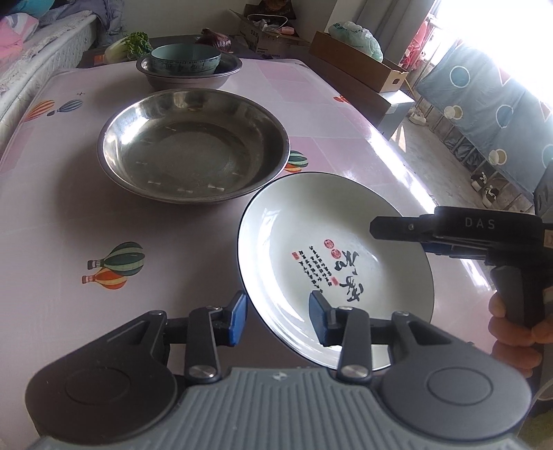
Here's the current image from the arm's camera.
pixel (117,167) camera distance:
0.20 metres
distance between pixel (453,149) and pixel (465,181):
0.45 metres
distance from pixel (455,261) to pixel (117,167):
0.41 metres
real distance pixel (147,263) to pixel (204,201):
0.07 metres
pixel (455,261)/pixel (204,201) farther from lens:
Pixel (455,261)
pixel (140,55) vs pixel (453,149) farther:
Pixel (453,149)
